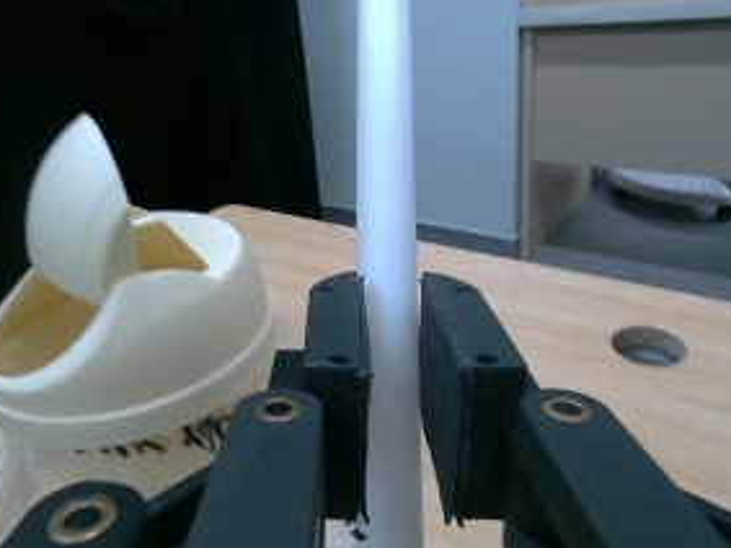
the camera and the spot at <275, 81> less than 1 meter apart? No.
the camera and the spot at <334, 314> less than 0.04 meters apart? No.
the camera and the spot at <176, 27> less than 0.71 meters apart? No.
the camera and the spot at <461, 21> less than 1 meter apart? No.
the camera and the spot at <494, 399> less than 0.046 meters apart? No.
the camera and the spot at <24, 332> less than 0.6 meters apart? Yes.
